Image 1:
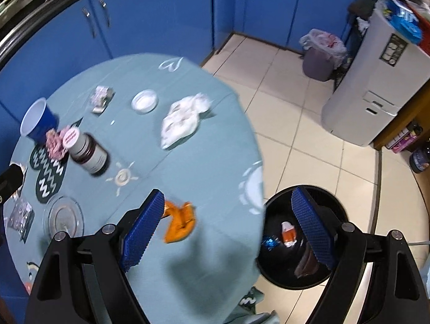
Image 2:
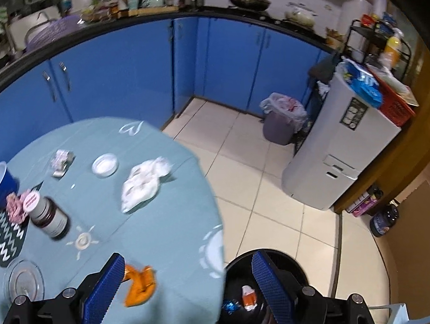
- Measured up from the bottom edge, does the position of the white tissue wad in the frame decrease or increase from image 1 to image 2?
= decrease
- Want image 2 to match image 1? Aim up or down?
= down
